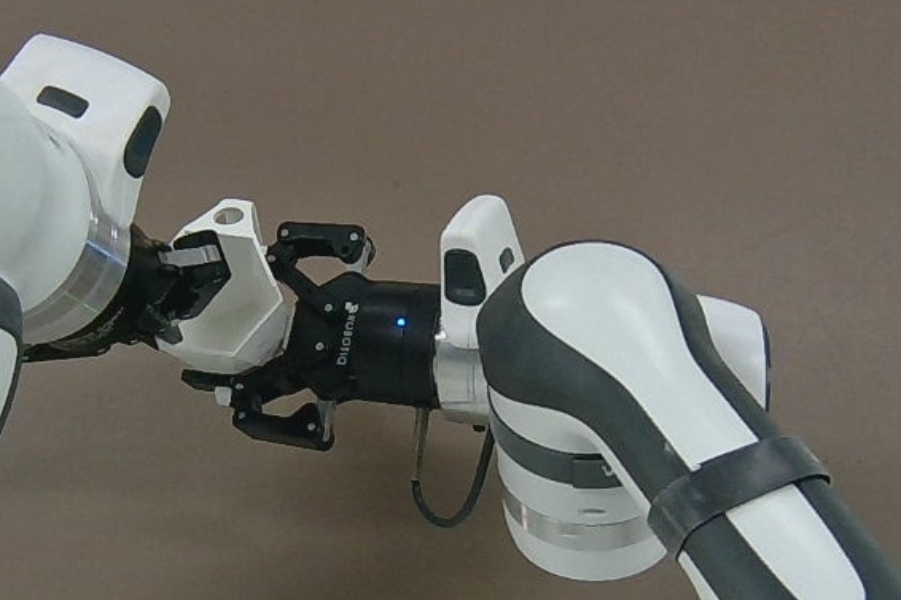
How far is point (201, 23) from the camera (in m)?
0.880
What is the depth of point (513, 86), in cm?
87.9
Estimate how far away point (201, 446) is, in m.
0.850
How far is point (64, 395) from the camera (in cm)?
85.2
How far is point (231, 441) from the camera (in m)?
0.851
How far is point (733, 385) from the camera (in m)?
0.443
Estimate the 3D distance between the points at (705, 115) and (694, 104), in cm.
1.3
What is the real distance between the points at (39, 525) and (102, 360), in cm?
13.9
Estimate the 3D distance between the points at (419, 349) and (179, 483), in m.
0.301
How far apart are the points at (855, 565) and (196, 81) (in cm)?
67.7
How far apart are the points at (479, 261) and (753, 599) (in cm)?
26.4
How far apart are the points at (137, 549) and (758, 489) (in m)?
0.555
